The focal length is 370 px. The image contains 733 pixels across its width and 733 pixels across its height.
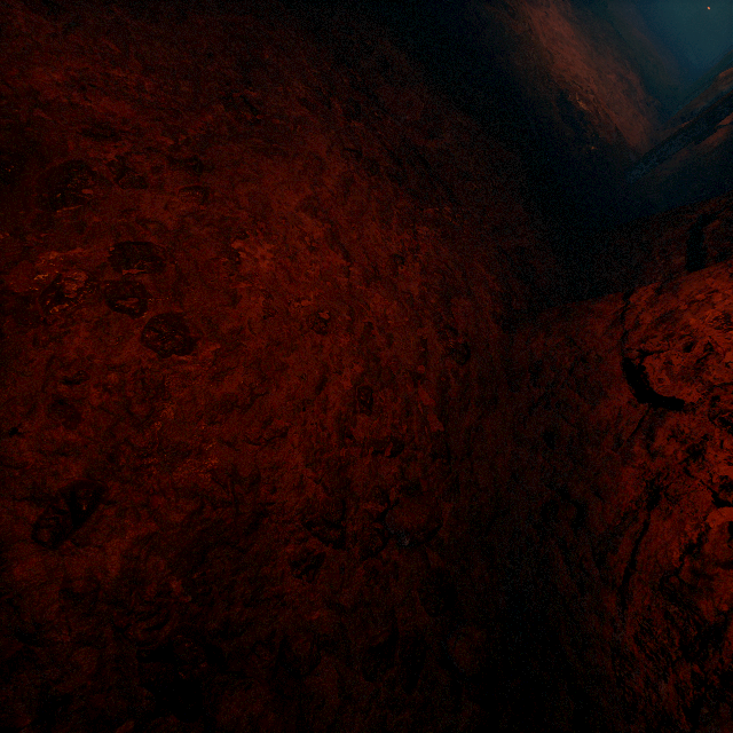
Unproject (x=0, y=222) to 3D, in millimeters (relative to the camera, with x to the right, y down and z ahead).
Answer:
(-1582, -621, 1584)

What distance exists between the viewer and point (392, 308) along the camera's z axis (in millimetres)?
2473

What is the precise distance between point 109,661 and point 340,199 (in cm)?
263

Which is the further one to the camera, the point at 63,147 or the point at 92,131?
the point at 92,131

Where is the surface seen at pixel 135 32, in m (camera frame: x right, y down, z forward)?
(-1.45, -2.09, 2.30)

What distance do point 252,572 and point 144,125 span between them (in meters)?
2.46

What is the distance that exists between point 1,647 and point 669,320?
3.30 m

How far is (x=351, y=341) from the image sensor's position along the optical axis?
2.21m

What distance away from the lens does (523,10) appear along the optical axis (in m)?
6.08

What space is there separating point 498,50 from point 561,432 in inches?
234

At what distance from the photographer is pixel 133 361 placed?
59.9 inches

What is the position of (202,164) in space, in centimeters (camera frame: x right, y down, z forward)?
(-96, -118, 214)

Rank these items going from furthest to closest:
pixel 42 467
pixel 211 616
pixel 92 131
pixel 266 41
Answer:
pixel 266 41 > pixel 92 131 > pixel 211 616 > pixel 42 467

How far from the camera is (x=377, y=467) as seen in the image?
1990 mm

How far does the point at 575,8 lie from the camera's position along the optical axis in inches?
333

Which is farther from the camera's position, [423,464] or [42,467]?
[423,464]

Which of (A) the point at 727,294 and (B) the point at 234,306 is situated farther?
(A) the point at 727,294

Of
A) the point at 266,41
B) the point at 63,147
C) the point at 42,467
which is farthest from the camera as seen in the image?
the point at 266,41

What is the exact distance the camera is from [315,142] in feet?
8.84

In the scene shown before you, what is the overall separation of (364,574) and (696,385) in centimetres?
192

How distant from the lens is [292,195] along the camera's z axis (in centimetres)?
236

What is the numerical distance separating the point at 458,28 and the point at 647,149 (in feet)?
16.0

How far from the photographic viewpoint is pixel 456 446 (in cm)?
232
